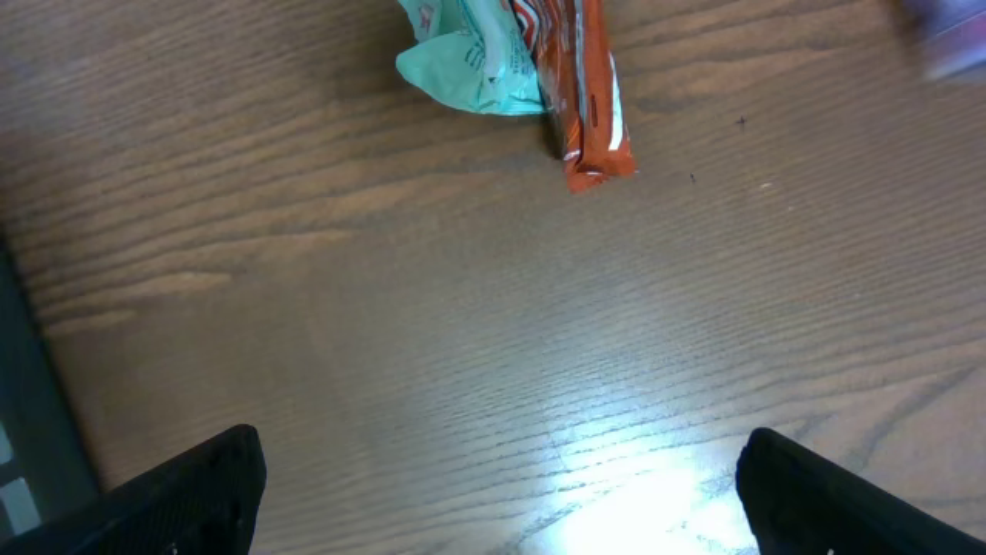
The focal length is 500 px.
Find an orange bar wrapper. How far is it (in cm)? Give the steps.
Location: (563, 28)
Edge pixels: (542, 97), (615, 74)
Size in the image = sqrt((615 - 542)**2 + (97 - 74)**2) = 77 px
Physical size ~ 3.5 cm
Depth = focal length * physical size / size in the image = 500 * 3.5 / 77 = 22.7 cm
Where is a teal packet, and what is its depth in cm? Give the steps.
Location: (467, 63)
Edge pixels: (398, 57), (530, 57)
Size in the image = 530 - 398 = 132 px
Physical size ~ 6.4 cm
Depth = focal length * physical size / size in the image = 500 * 6.4 / 132 = 24.2 cm
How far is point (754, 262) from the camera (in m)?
0.263
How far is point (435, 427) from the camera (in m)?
0.277
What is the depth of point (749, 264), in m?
0.263
